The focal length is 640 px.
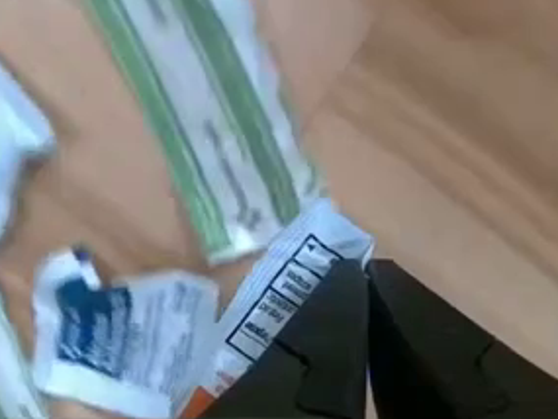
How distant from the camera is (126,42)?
0.14 meters

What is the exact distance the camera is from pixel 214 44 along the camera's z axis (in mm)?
139

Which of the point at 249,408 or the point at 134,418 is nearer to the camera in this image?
the point at 249,408

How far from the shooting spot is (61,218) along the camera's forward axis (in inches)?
6.36

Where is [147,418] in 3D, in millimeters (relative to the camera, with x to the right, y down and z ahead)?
(-34, 54, 168)

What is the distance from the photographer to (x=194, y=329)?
0.516 feet

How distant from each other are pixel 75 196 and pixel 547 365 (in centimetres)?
11.8

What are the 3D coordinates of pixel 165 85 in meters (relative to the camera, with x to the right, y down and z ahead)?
(-0.026, -0.028, 0.144)

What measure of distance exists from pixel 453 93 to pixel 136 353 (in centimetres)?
10.0

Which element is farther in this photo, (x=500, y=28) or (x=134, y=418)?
(x=134, y=418)

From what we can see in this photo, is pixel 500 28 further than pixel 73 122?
No

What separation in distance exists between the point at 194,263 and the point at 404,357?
0.09 metres

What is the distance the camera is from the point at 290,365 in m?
0.07

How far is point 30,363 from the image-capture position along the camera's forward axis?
6.83 inches

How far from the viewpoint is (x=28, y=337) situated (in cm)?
17.2

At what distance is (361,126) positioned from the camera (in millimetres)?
137

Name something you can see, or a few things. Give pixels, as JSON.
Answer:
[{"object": "white barcoded sachet", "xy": [284, 296]}]

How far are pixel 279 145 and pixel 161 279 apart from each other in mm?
46
